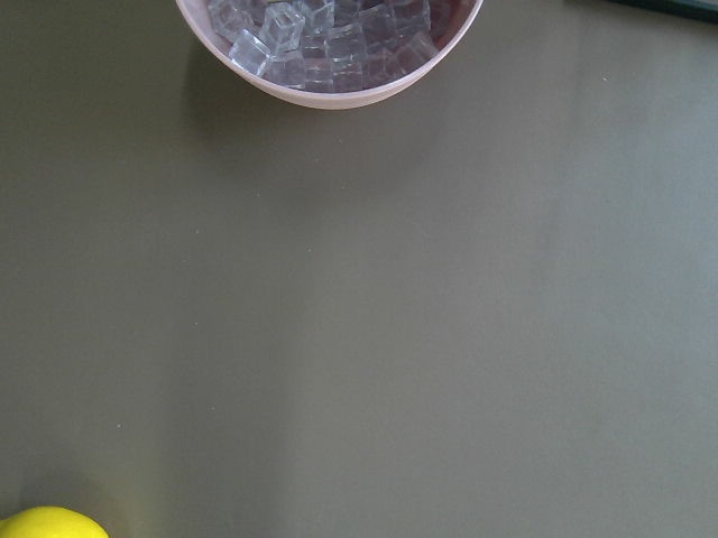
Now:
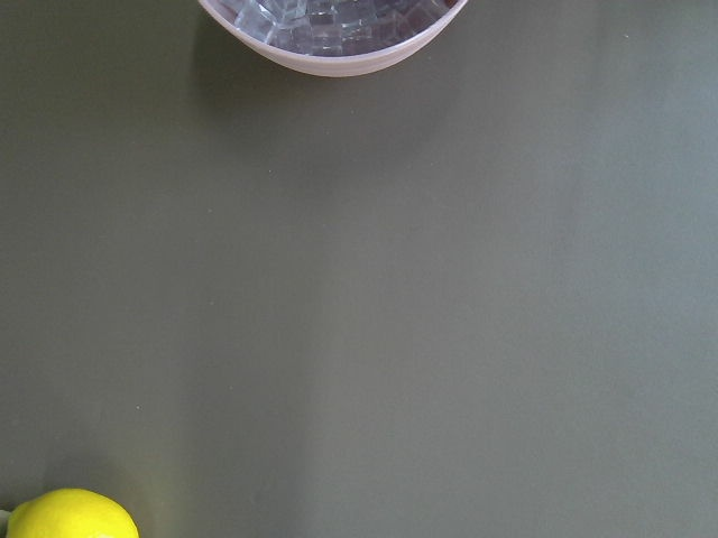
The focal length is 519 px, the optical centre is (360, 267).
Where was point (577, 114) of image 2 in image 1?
[556, 152]
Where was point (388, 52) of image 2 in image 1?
[378, 91]
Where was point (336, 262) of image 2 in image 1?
[320, 287]
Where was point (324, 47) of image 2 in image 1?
[316, 81]
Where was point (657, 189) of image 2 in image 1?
[630, 226]
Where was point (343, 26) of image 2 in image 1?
[335, 60]
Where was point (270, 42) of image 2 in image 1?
[263, 73]
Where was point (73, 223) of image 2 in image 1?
[60, 240]
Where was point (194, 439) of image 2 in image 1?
[174, 459]
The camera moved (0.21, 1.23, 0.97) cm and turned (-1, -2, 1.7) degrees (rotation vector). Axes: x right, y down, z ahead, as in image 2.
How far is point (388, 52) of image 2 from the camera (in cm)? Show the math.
Match in image 1: (378, 91)
Lens distortion: small
With the camera's turn undone = (378, 91) rotated by (1, 2, -1.7) degrees = (391, 80)
Shift in y = 80 - 52 = 28 px
Pixels from centre = 80 - 267 = -187 px
Depth = (focal length · move down - pixels from centre · move ahead) / shift = (519 · 1.23 - (-187) · 0.97) / 28 = (638.37 - (-181.39)) / 28 = 819.76 / 28 = 29.3 cm
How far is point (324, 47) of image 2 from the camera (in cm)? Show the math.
Match in image 1: (316, 81)
Lens distortion: small
With the camera's turn undone = (316, 81) rotated by (1, 2, -1.7) degrees = (328, 72)
Shift in y = 72 - 47 = 25 px
Pixels from centre = 72 - 267 = -195 px
Depth = (focal length · move down - pixels from centre · move ahead) / shift = (519 · 1.23 - (-195) · 0.97) / 25 = (638.37 - (-189.15)) / 25 = 827.52 / 25 = 33.1 cm
